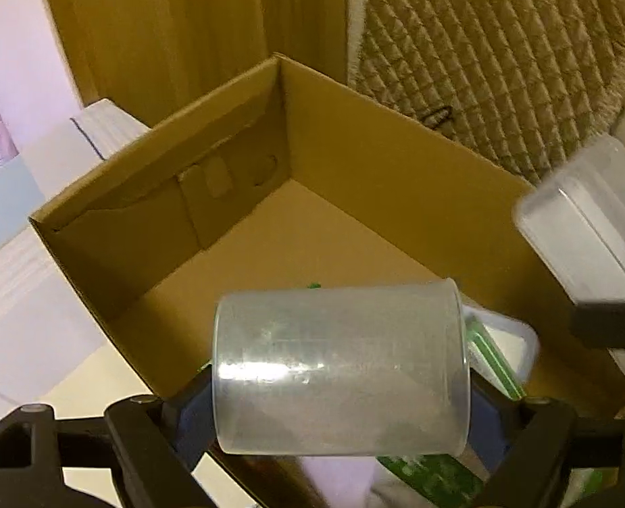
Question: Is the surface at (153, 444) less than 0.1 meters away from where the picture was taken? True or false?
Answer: True.

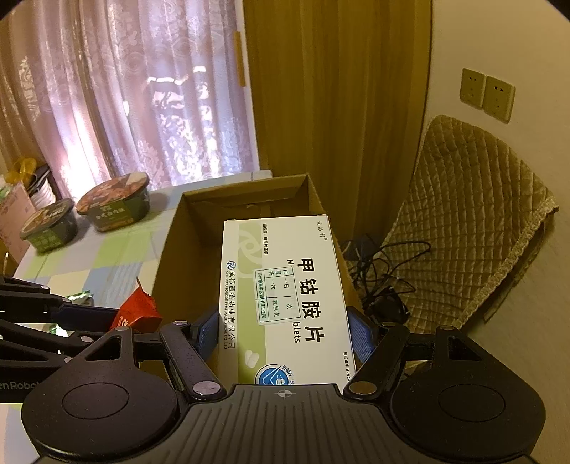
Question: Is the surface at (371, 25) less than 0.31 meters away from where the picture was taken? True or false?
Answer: False.

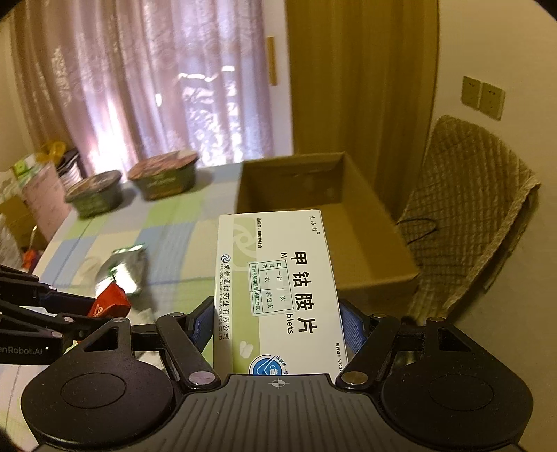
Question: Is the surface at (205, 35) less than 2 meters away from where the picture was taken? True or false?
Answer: True.

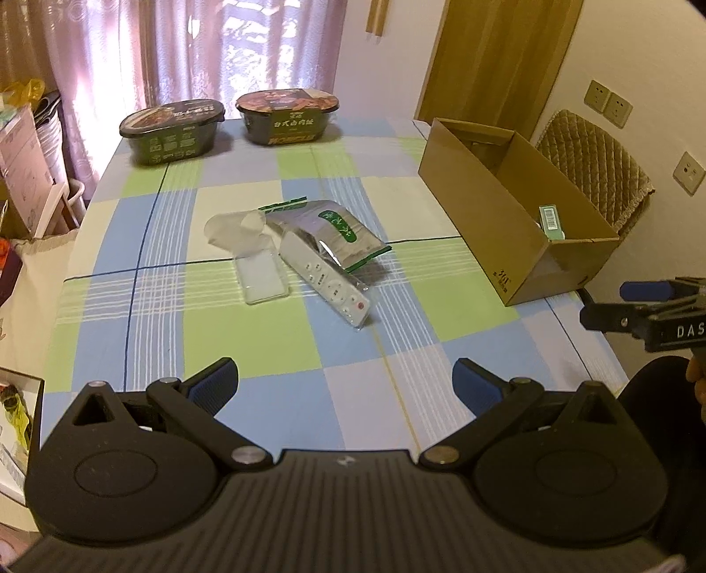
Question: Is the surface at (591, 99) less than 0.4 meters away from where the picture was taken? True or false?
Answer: False.

